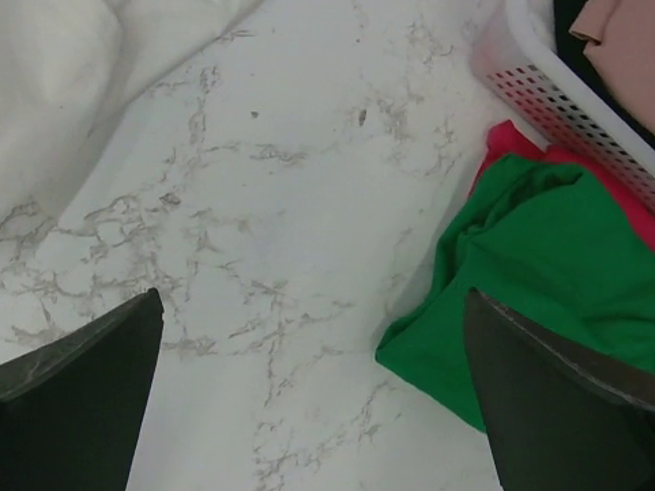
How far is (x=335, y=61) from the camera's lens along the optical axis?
38.4cm

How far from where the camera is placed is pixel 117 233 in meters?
0.33

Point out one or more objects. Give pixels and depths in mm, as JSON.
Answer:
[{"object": "white basket", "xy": [565, 108], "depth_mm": 362}]

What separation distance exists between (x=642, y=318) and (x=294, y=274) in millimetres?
267

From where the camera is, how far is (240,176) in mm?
359

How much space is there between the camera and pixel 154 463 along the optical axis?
33.7 cm

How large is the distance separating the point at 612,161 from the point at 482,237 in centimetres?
12.0

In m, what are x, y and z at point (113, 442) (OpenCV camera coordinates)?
(-0.046, 0.043, 0.114)

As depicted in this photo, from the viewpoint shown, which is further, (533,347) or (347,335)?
(347,335)

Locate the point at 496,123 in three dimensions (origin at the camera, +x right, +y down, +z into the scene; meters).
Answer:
(0.136, -0.099, 0.429)

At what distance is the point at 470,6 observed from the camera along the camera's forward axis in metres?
0.42

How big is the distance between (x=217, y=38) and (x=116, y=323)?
28.8 cm

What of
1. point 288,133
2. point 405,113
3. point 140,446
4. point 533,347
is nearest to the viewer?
point 533,347

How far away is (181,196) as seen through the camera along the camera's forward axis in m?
0.35

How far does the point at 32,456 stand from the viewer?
82 mm

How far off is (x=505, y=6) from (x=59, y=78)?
0.26m

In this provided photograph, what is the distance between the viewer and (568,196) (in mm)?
357

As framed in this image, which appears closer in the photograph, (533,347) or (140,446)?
(533,347)
